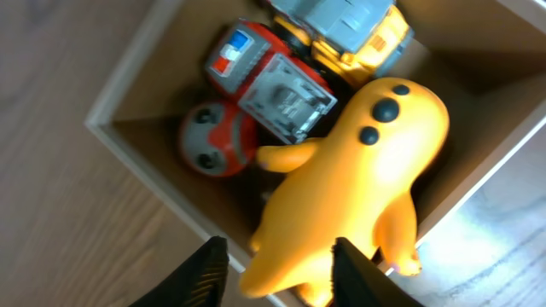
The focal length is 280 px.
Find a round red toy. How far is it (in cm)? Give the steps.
Position in the image: (209, 140)
Edges: (185, 118), (249, 161)
Size in pixels = sqrt((249 - 185)**2 + (161 - 118)**2) = 77 px
Physical size ~ 5.6 cm
Distance = focal length * physical size / size in pixels = 280 * 5.6 / 77 = 20.4 cm
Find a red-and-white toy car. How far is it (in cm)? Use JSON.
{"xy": [269, 81], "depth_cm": 17.1}
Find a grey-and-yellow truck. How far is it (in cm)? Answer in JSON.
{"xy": [342, 25], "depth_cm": 15.8}
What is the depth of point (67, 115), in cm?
29.9
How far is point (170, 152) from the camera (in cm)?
21.2
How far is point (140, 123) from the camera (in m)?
0.21
